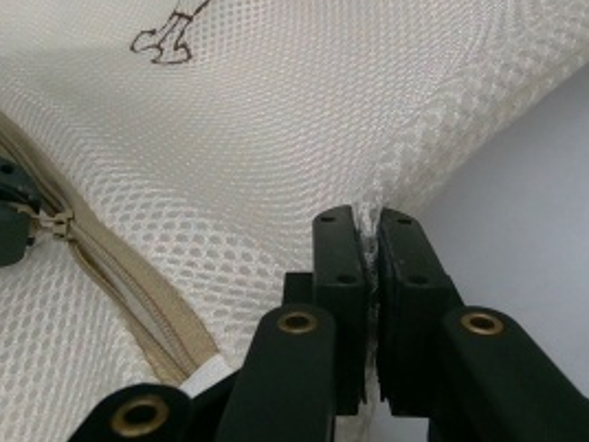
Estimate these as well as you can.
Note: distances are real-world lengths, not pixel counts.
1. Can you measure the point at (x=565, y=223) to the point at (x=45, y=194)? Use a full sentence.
The straight-line distance between the point at (x=565, y=223) and the point at (x=45, y=194) is 16.1 centimetres.
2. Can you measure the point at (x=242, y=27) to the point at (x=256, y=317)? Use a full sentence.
The straight-line distance between the point at (x=242, y=27) and the point at (x=256, y=317) is 16.5 centimetres.
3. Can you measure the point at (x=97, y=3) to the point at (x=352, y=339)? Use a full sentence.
The straight-line distance between the point at (x=97, y=3) and the point at (x=352, y=339) is 26.6 centimetres.
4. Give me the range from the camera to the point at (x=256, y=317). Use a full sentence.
The point at (x=256, y=317) has a depth from the camera of 9.9 centimetres.
